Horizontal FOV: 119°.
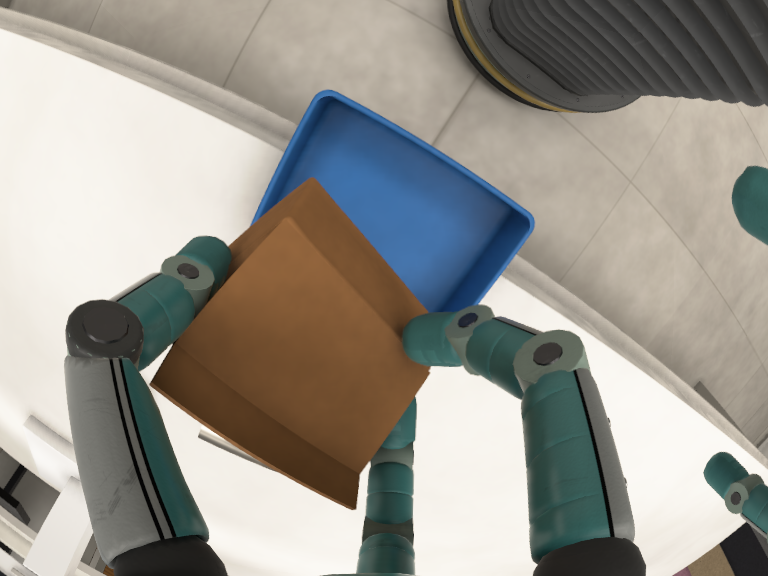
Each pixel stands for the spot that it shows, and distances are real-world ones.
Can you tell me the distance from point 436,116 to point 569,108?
36.4 cm

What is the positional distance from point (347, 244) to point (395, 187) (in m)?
0.14

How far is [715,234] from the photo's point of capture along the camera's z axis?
1044mm

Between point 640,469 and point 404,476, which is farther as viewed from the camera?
point 640,469

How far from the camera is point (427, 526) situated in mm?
474

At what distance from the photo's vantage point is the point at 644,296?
45.88 inches

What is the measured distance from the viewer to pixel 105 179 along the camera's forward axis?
24.6 centimetres

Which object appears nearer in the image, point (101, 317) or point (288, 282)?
point (101, 317)

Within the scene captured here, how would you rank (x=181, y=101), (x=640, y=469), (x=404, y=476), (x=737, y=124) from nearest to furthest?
1. (x=404, y=476)
2. (x=181, y=101)
3. (x=640, y=469)
4. (x=737, y=124)

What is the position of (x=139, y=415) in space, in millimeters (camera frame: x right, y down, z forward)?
(-42, 22, 52)

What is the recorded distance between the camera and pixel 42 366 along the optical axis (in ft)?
1.13

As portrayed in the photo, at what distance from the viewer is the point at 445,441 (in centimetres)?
37.9

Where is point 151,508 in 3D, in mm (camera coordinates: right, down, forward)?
(-34, 32, 40)

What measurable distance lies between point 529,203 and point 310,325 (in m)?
1.05

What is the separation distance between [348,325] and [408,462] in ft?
0.20

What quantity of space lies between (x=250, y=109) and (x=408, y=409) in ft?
0.89

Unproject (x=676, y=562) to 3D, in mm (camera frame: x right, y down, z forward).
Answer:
(1184, 1111, 857)

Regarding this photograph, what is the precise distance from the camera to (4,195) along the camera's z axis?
241 mm

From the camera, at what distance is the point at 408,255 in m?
0.28

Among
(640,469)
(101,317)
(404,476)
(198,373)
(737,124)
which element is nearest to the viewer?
(101,317)

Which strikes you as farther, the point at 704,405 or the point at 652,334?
the point at 652,334

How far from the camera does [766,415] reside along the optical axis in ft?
5.47

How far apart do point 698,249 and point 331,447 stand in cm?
159.0
